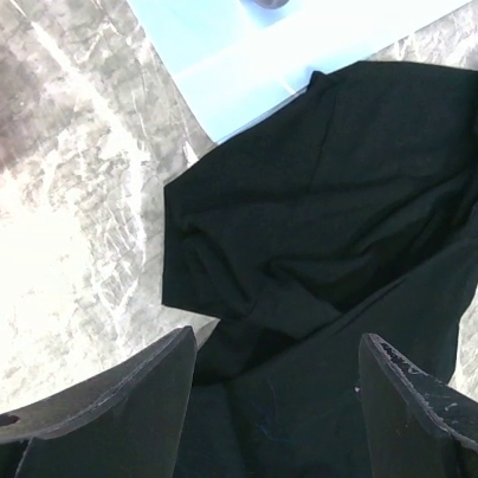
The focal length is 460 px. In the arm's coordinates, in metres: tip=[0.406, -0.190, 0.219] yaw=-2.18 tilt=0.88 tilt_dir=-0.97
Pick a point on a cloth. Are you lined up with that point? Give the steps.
Cloth: pixel (349, 218)
Going straight down, the gripper lands at: (180, 293)
Offset right in the picture ~ 0.135 m
Offset up in the picture ~ 0.058 m
Picture right, in the arm's axes = (cos(yaw), sin(yaw)) = (cos(-2.18), sin(-2.18)) = (-0.572, -0.820)
Picture up, in the arm's axes = (-sin(yaw), cos(yaw)) = (0.820, -0.572)
Move = offset right * picture right + offset up * picture up = 0.135 * (-0.572, -0.820) + 0.058 * (0.820, -0.572) = (-0.030, -0.144) m
Target = tip + move = (0.406, -0.190) + (-0.030, -0.144) = (0.376, -0.334) m
Length of the move = sqrt((-0.030)**2 + (-0.144)**2) = 0.147 m
Lined up (within 0.02 m)? 0.147 >= 0.02, so no
